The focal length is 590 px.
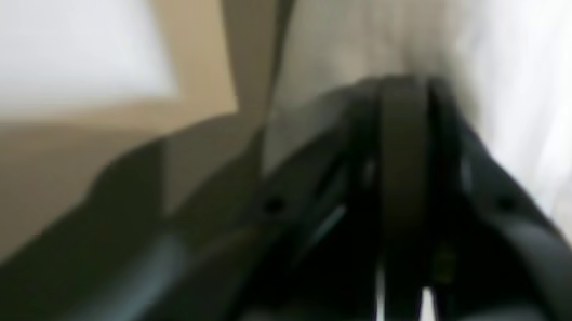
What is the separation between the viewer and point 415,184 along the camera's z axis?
0.318ft

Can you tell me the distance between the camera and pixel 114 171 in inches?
4.17

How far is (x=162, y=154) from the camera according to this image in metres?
0.111

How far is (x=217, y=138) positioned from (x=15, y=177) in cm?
3.4

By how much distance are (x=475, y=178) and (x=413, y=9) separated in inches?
1.74

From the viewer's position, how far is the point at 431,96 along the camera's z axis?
11.0cm

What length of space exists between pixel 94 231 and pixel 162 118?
22 millimetres

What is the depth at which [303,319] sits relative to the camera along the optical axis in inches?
3.47

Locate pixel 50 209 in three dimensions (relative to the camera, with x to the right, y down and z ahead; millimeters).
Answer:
(-36, 7, 101)

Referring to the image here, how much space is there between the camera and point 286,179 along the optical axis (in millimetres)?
96

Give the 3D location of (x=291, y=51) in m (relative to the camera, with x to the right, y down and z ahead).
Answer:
(0.002, -0.022, 0.119)

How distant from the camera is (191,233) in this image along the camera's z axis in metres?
0.116

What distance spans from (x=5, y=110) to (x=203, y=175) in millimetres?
35

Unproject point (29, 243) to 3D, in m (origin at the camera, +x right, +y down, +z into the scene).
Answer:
(-0.038, 0.013, 0.100)

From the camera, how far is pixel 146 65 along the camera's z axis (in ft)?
0.350

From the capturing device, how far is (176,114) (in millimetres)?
112

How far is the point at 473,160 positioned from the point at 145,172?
2.23 inches
